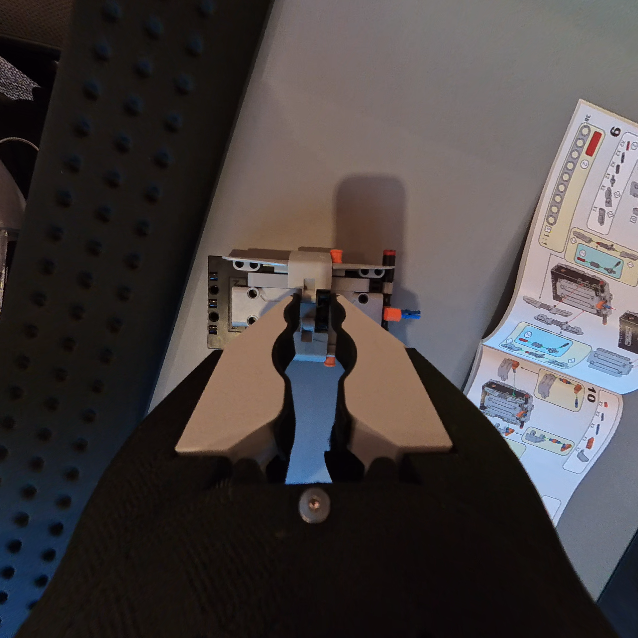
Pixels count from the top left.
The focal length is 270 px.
Say which is more distant from the camera: the spot at [72, 397] or the spot at [274, 423]. -> spot at [72, 397]
How far does the camera sit from the spot at [74, 251] (millimetres)? Number only. -> 166
Distance from camera to the spot at [265, 89]: does it exceed 300 mm? Return a boolean. -> False
